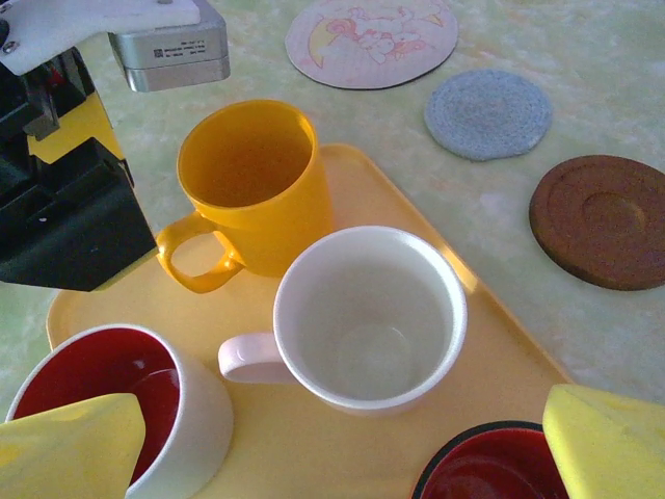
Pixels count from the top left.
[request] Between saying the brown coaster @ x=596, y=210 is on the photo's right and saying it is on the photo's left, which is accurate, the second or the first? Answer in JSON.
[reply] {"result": "the first"}
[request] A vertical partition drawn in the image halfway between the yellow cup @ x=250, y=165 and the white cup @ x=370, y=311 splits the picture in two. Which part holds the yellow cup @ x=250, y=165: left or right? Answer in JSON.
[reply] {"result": "left"}
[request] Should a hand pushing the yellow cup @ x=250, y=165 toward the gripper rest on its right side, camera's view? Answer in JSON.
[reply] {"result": "no"}
